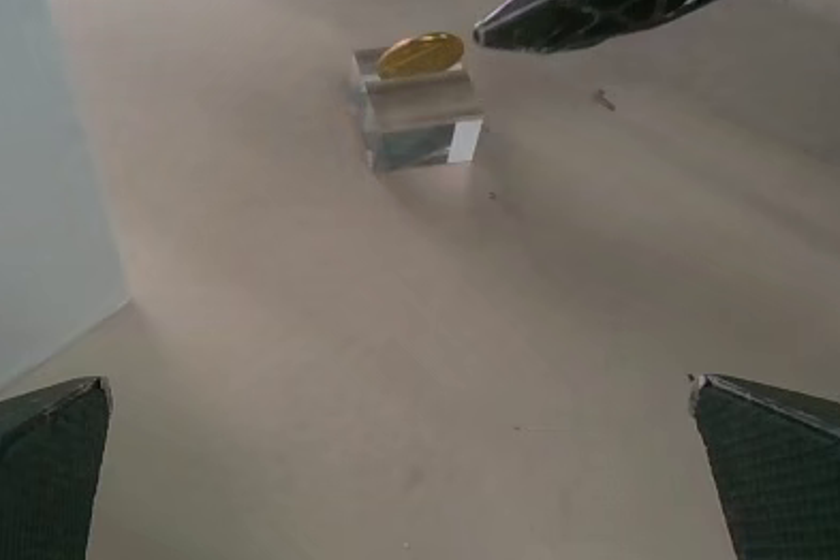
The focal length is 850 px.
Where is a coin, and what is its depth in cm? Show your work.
Location: (426, 54)
Opposite edges: (380, 61), (462, 47)
Size in the image = sqrt((462 - 380)^2 + (61 - 47)^2) = 83 px
True size ≈ 2.3 cm
Depth = focal length * true size / size in the image = 850 * 2.3 / 83 = 23.6 cm
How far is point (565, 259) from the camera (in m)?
0.224
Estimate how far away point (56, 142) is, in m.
0.146
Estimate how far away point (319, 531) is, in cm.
18.5
